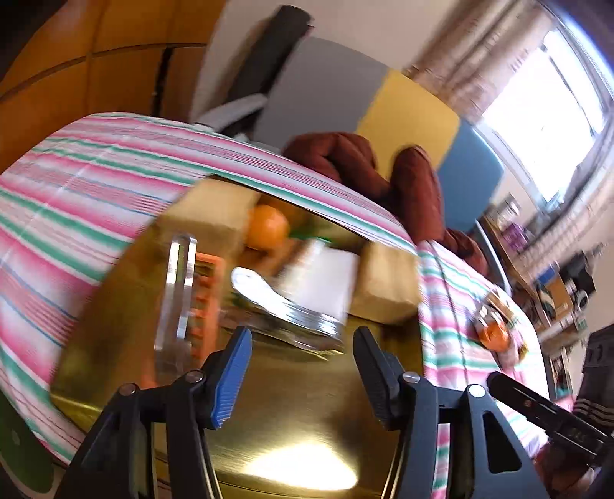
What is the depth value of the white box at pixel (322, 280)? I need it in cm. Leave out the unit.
22

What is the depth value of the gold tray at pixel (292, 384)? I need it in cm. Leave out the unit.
19

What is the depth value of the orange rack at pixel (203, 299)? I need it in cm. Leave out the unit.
18

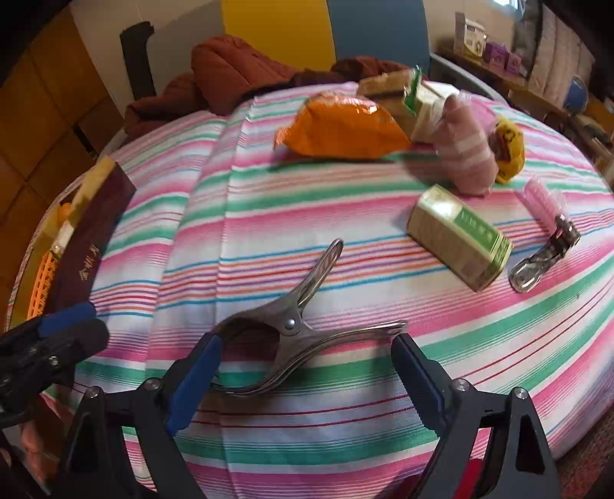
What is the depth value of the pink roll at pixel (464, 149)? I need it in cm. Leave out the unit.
14

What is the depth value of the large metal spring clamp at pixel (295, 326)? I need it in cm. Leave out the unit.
12

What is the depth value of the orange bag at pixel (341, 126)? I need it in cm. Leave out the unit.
17

